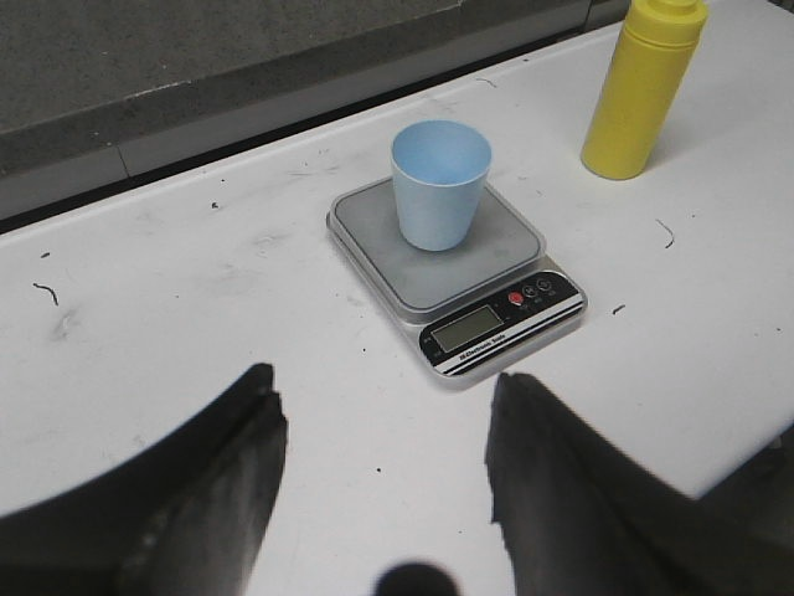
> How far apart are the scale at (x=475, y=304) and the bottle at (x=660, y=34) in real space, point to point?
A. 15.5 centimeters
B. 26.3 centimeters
B
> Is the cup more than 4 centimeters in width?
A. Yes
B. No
A
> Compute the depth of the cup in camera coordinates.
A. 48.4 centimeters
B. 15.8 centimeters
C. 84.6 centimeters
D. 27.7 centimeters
A
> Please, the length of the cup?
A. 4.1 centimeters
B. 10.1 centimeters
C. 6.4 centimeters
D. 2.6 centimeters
B
